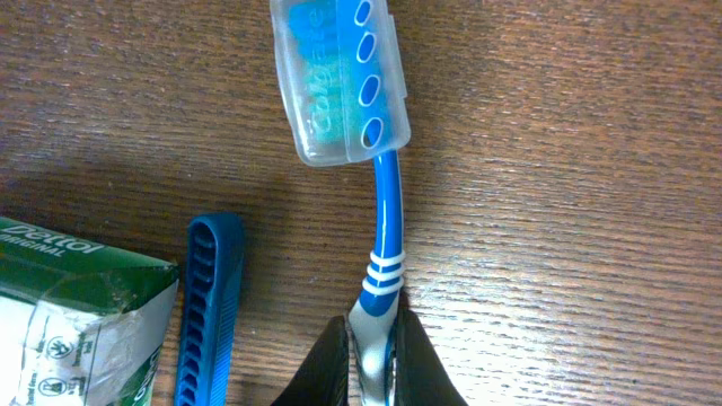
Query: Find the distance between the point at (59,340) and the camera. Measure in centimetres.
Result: Around 6.8 centimetres
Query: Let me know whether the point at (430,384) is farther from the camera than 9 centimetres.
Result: Nope
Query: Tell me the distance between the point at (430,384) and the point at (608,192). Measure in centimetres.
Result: Around 6.7 centimetres
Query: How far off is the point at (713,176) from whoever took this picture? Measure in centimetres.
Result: Around 8.9 centimetres
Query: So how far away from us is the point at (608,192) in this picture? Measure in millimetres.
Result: Around 90 millimetres
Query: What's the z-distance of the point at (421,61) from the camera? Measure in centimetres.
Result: Around 8.5 centimetres
